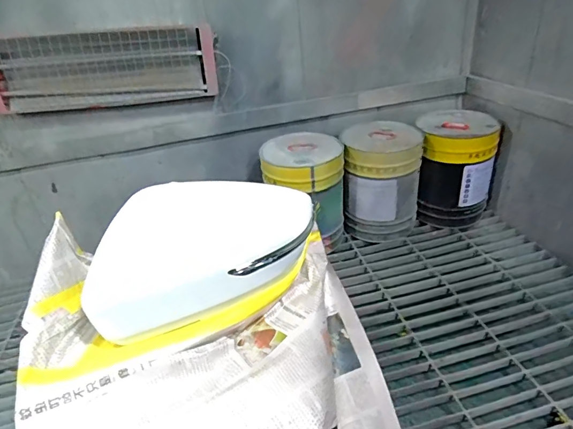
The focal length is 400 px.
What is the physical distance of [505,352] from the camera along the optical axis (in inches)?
38.37

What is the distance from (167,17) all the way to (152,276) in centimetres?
91.0

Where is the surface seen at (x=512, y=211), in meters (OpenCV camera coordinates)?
(0.768, -0.012, 1.352)

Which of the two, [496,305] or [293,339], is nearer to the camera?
[293,339]

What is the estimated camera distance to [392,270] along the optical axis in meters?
1.234

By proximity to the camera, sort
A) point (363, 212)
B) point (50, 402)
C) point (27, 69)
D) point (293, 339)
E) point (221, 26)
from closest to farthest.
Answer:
point (50, 402)
point (293, 339)
point (27, 69)
point (221, 26)
point (363, 212)

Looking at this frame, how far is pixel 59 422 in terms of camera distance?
0.366 meters

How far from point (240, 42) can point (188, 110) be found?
25.9cm

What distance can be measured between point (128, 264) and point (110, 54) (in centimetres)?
82.2

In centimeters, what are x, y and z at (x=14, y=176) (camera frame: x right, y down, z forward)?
(-81.1, -11.3, 118.8)

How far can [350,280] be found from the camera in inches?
47.11

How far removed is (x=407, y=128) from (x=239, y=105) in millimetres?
552

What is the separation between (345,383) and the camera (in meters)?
0.574

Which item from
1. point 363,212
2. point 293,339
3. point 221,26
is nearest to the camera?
point 293,339

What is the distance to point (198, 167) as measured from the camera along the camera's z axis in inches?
51.21

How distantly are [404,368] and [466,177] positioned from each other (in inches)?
25.06

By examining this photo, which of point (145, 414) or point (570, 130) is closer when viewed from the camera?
point (145, 414)

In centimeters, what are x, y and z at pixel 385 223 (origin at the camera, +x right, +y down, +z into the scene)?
(32.0, 3.0, 128.9)

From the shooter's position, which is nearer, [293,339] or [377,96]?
[293,339]

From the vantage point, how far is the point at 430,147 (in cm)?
123.5

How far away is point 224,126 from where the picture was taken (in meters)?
1.243

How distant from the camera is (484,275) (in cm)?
117.4

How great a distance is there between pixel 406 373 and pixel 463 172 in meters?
0.646
